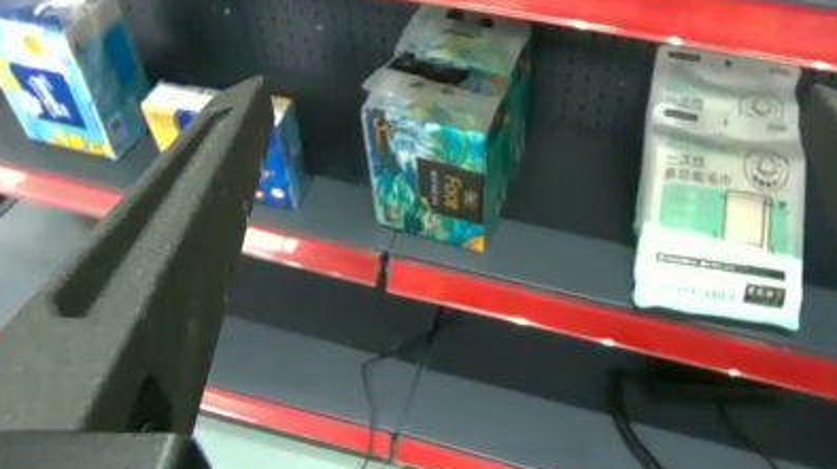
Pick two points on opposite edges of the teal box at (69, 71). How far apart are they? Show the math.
Physical size ≈ 15.2 cm
Edge pixels: (6, 96), (132, 47)
Apparent size = √((132 - 6)² + (96 - 47)²) = 135 px
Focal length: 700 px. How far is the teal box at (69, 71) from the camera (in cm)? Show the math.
Depth = focal length · physical size / apparent size = 700 · 15.2 / 135 = 78.8 cm
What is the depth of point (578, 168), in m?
0.890
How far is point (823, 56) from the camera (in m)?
0.482
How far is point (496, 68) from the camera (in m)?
0.722
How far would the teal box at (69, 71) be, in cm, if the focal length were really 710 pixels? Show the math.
Depth = focal length · physical size / apparent size = 710 · 15.2 / 135 = 79.9 cm
